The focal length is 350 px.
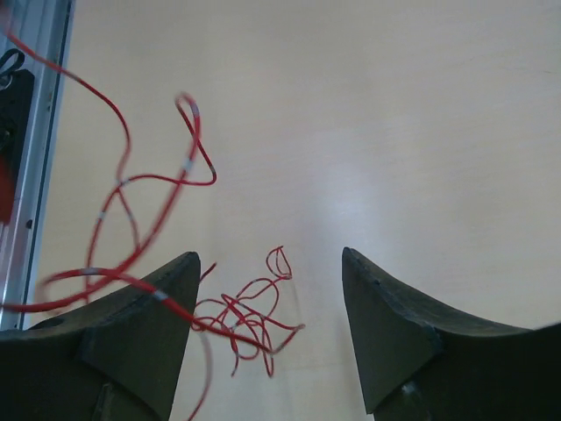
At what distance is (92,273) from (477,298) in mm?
330

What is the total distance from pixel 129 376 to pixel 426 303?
0.07 metres

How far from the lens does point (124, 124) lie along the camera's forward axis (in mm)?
379

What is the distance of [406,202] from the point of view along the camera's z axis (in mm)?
291

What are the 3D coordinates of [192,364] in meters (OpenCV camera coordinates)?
(-0.072, 0.122, 0.277)

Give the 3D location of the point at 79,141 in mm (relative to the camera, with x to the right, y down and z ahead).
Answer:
(-226, -79, 383)

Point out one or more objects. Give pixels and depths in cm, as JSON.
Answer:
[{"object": "metal rail", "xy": [35, 132], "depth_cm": 39.3}]

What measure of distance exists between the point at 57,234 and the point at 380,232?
0.31 m

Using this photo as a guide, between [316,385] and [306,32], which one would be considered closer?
[316,385]

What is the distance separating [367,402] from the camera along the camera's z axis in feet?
0.36

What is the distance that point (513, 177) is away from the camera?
0.924ft

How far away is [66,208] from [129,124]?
0.11 meters

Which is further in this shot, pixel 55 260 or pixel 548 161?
pixel 55 260

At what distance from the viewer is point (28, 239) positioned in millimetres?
350

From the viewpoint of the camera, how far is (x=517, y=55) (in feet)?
1.05

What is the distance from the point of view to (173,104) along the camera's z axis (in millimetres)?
375

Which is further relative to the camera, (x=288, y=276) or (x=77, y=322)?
(x=288, y=276)

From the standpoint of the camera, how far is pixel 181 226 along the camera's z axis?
32.2 centimetres
